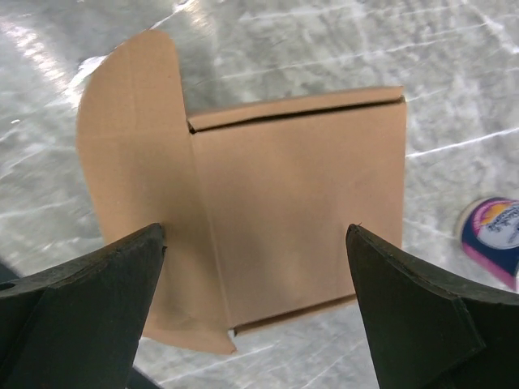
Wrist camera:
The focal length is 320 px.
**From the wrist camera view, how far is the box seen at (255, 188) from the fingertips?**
2.1 centimeters

